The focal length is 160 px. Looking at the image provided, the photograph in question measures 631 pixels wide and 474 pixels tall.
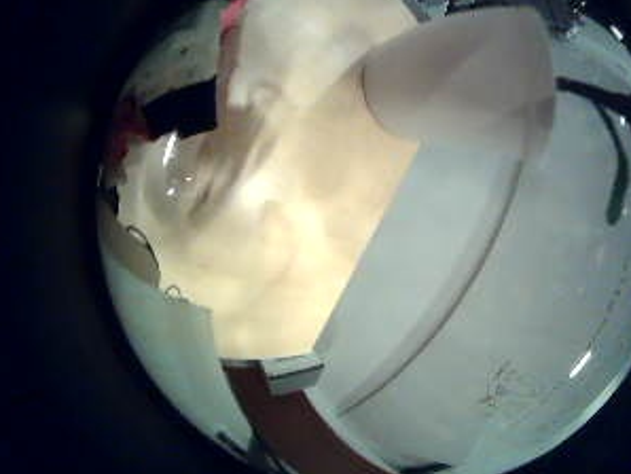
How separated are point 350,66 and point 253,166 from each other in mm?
169

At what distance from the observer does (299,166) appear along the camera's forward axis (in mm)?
185

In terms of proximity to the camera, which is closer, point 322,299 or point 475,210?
point 322,299

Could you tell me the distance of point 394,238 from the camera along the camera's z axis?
702 millimetres

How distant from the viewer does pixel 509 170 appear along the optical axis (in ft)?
0.807

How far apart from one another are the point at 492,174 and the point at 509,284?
44.1 cm

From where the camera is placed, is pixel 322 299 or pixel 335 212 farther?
pixel 322 299

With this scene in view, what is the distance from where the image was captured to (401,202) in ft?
2.258

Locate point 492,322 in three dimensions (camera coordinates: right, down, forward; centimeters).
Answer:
(55.6, 36.0, 29.6)

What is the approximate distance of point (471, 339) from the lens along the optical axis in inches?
13.87

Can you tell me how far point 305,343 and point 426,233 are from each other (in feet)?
1.951

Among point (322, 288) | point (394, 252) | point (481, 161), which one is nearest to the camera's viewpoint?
point (322, 288)

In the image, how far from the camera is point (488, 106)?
3.9 cm

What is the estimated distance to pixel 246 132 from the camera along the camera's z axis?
150mm

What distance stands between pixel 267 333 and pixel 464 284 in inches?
25.03

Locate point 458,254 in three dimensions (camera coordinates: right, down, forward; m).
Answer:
(0.518, 0.096, 0.438)

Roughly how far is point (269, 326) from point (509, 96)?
438mm

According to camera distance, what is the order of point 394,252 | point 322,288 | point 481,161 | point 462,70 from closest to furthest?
point 462,70 < point 322,288 < point 481,161 < point 394,252

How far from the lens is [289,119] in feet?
0.505

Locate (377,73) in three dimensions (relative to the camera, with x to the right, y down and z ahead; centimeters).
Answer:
(4.7, -17.4, 10.5)

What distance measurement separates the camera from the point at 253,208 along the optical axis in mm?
194

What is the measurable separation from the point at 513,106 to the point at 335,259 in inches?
11.65

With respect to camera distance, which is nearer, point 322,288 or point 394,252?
point 322,288
